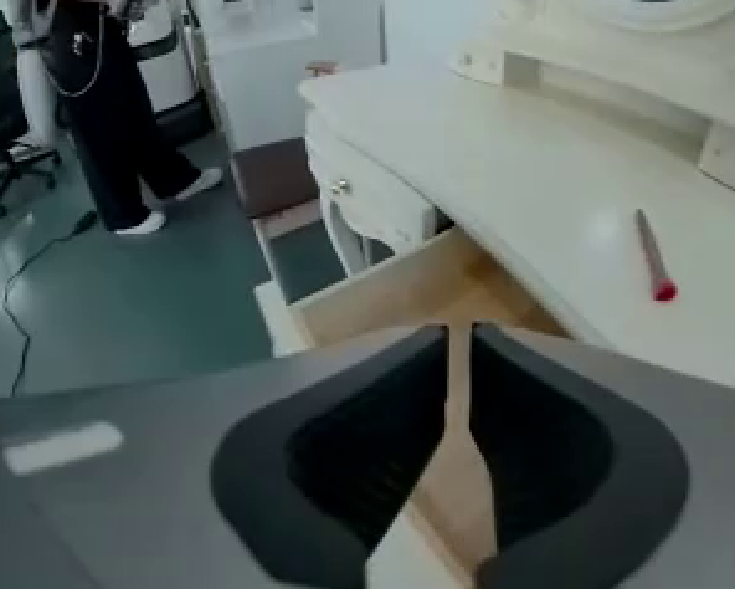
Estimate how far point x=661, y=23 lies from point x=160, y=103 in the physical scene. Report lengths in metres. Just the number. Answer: 2.554
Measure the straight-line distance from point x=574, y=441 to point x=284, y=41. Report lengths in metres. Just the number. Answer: 1.317
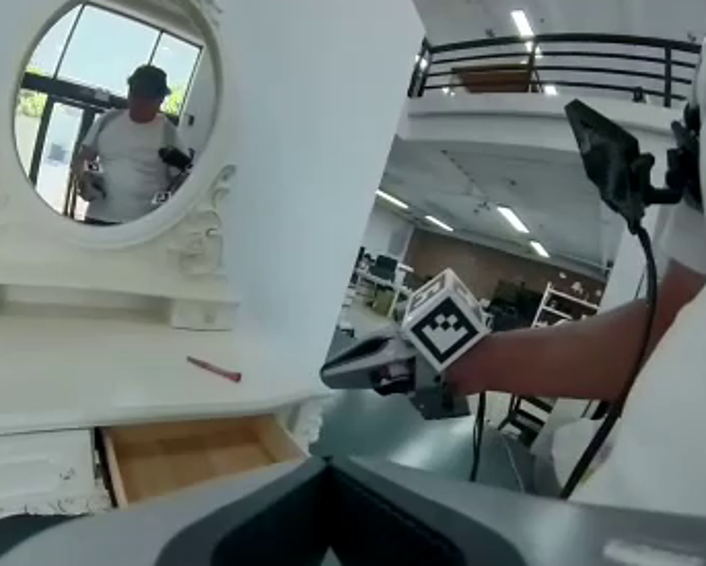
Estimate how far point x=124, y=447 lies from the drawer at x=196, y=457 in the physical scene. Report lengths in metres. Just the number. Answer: 0.133
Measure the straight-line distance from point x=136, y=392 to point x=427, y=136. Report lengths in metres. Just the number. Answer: 3.689
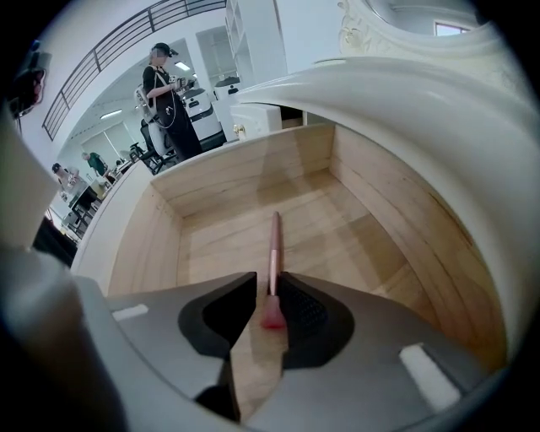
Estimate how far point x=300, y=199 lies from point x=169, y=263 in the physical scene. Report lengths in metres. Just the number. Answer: 0.192
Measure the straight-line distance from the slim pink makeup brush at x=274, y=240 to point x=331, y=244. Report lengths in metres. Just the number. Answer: 0.065
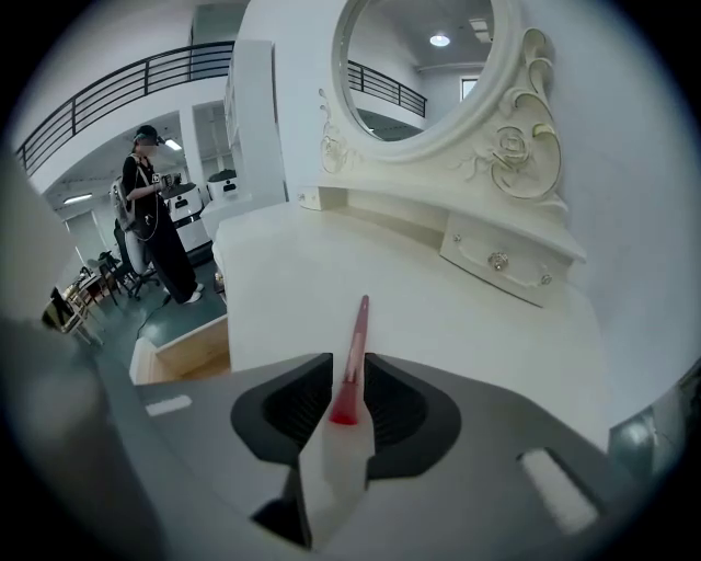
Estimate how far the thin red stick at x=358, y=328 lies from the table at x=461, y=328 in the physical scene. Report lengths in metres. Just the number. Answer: 0.103
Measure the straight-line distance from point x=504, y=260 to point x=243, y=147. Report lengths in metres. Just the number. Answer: 1.322
